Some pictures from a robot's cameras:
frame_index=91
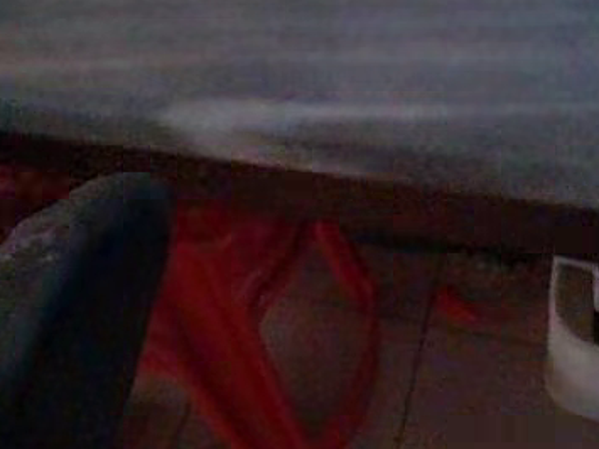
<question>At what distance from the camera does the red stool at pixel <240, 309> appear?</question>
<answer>about 50 centimeters</answer>
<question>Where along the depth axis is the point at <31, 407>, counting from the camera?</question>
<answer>about 6 centimeters</answer>
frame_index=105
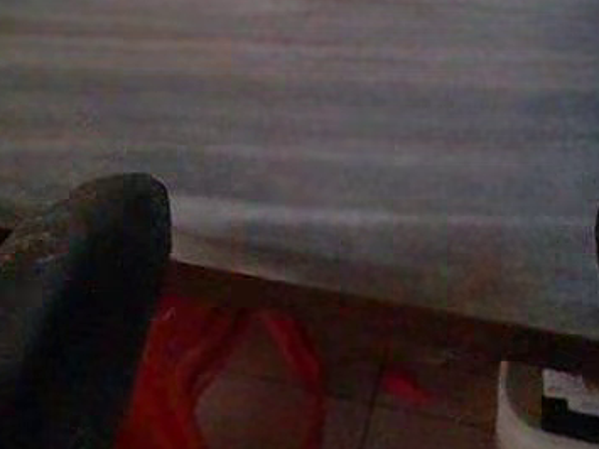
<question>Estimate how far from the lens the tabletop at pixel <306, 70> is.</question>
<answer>about 20 centimeters</answer>
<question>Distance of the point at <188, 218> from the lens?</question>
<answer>about 16 centimeters</answer>
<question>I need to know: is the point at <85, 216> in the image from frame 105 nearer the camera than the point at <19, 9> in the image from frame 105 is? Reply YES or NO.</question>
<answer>YES</answer>
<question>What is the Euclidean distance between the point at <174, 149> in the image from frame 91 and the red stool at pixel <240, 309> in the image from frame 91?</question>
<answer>about 32 centimeters</answer>
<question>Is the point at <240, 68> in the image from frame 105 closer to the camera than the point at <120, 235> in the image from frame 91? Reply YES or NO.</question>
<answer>NO</answer>
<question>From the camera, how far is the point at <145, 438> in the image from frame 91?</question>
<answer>about 81 centimeters</answer>
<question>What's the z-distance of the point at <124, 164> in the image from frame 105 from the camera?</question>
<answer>about 18 centimeters</answer>
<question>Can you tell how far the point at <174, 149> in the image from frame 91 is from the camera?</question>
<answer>about 19 centimeters</answer>
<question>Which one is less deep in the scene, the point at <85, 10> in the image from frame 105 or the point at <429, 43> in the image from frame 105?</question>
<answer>the point at <429, 43> in the image from frame 105</answer>
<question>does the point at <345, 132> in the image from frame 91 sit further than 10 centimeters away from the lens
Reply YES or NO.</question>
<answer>YES</answer>
